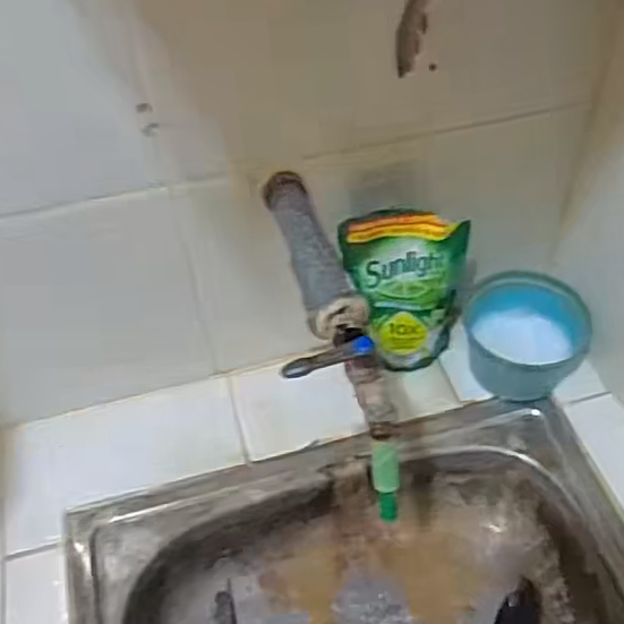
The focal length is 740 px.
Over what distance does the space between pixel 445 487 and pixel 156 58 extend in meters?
0.439

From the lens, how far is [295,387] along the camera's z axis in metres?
0.650

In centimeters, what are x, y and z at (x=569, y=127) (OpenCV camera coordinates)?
(22.0, -15.5, 61.1)

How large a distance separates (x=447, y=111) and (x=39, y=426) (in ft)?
1.389

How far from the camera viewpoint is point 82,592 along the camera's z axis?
57.6 cm

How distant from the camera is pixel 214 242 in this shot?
1.896ft

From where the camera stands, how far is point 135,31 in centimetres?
45.2

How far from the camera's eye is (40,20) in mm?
442

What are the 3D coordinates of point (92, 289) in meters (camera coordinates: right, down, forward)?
(-0.167, -0.015, 0.599)

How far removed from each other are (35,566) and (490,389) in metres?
0.411

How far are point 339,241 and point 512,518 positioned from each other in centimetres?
31.4

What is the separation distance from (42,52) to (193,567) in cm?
42.7

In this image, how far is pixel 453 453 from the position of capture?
2.132ft

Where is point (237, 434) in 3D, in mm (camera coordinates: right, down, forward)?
(-63, 111, 660)

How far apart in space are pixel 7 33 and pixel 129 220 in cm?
15.3

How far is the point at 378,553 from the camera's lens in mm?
673

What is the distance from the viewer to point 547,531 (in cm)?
64.6

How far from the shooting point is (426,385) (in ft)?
2.216
